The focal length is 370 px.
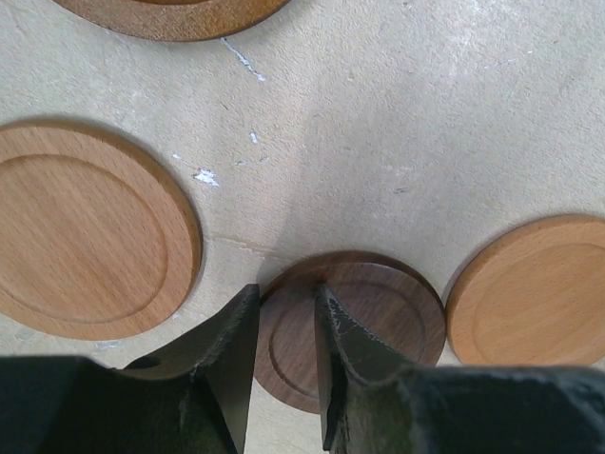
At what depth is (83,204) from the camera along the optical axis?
13.1cm

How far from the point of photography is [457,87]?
0.409ft

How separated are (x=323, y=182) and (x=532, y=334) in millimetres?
125

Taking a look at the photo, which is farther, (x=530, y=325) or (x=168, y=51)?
(x=530, y=325)

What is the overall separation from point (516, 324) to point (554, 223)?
1.99 inches

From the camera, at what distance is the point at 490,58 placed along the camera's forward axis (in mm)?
121

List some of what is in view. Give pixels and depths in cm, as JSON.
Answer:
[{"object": "dark brown coaster", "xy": [379, 323], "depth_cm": 16.1}]

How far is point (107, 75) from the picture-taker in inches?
4.68

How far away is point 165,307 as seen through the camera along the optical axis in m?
0.150

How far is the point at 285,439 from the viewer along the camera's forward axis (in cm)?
19.9

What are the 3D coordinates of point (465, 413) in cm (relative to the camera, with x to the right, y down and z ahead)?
(1.3, 1.5, 3.0)

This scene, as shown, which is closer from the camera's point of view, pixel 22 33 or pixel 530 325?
pixel 22 33

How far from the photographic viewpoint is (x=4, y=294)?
0.146m

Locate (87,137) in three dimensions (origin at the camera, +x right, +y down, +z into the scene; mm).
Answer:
(-70, -29, 120)

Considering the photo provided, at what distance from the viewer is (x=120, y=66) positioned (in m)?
0.118

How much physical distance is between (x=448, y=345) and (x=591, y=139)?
105 mm

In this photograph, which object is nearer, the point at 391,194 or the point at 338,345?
the point at 338,345

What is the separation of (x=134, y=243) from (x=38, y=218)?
34 mm
